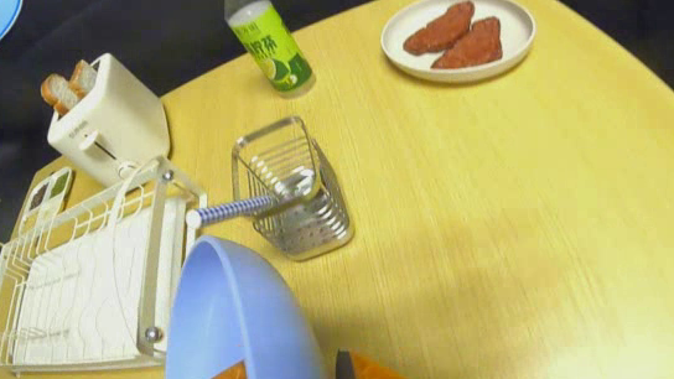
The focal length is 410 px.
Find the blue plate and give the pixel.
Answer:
[239,327]

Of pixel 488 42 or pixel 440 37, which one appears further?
pixel 440 37

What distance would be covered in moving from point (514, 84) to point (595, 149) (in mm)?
131

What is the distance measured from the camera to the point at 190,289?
0.224 metres

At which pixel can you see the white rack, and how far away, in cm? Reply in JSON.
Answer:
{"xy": [83, 278], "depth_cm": 47.8}

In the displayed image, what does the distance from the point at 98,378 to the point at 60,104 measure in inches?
17.39

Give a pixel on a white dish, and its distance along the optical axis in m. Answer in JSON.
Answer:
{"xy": [459, 36], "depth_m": 0.471}

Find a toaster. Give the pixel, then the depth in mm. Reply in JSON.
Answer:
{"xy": [108, 118], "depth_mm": 474}

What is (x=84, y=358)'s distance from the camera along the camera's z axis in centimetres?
39.7

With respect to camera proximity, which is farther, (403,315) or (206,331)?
(403,315)

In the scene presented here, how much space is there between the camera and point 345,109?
48.8 cm

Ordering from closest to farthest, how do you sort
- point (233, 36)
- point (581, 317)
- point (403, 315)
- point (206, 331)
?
point (206, 331)
point (581, 317)
point (403, 315)
point (233, 36)

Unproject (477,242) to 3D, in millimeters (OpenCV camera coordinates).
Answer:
(116, 49, 318)

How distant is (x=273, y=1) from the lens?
0.683m

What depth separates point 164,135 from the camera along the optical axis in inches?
22.17

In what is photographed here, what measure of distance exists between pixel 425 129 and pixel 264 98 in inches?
10.32

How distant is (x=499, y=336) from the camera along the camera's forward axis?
0.262 m

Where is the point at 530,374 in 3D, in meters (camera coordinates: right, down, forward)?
(0.139, 0.148, 0.234)

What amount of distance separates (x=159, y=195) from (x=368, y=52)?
36.0 cm

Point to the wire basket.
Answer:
(300, 191)

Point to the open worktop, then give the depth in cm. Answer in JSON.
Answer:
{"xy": [560, 228], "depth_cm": 29.3}

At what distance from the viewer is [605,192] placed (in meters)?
0.292

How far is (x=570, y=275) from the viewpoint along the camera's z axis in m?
0.266
